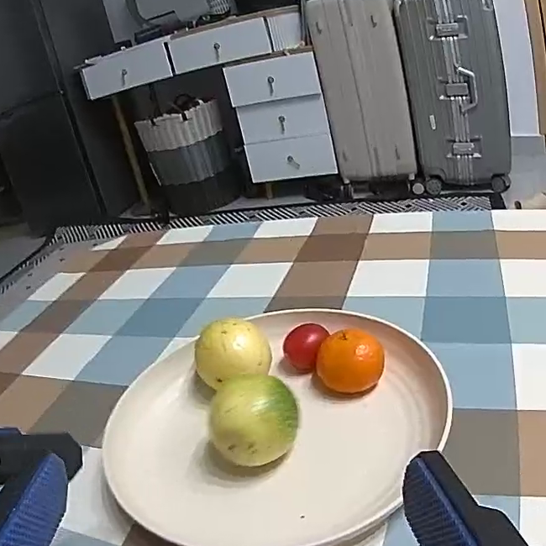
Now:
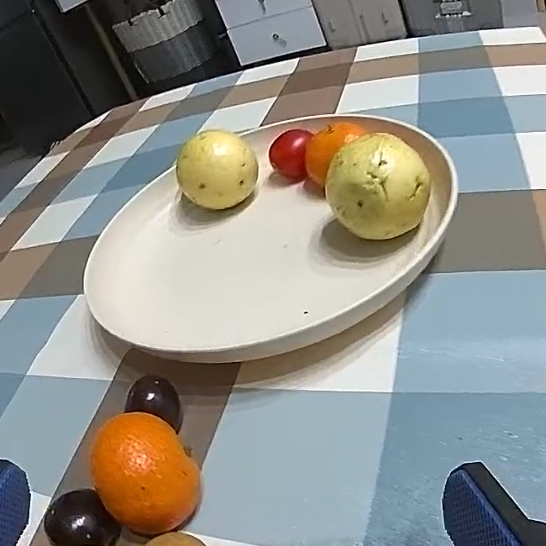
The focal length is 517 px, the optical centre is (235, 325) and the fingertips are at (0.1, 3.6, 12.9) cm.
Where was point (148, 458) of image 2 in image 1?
out of view
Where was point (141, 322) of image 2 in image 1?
[154, 506]
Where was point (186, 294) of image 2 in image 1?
[194, 485]
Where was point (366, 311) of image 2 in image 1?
[352, 535]
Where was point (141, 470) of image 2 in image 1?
out of view
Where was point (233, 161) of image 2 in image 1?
[250, 358]
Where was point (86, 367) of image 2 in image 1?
[96, 526]
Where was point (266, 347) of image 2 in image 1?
out of view
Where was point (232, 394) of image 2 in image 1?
out of view
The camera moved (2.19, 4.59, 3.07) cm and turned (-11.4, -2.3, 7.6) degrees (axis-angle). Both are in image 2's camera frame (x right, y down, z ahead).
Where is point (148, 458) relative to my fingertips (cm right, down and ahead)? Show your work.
Same point in image 1: out of view, so can't triangulate
Depth by eye ≈ 16.2 cm
Right of the camera ≈ -2.8 cm
Down from the camera ≈ 4.3 cm
Offset = (right, down, depth) - fingertips = (-2.8, 4.3, 16.2) - (0.1, 3.6, 12.9) = (-2.9, 0.7, 3.3) cm
Between the fingers? no
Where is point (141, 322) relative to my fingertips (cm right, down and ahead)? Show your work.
Same point in image 1: (154, 506)
Lens distortion: too large to triangulate
Depth by eye ≈ 25.6 cm
Right of the camera = (x - centre x) · depth / focal length = (141 - 235) · 25.6 / 517 = -4.7 cm
Down from the camera = (y - centre y) · depth / focal length = (322 - 325) · 25.6 / 517 = -0.1 cm
Offset = (right, down, depth) - fingertips = (-4.7, -0.1, 25.6) - (0.1, 3.6, 12.9) = (-4.8, -3.7, 12.7) cm
Between the fingers? no
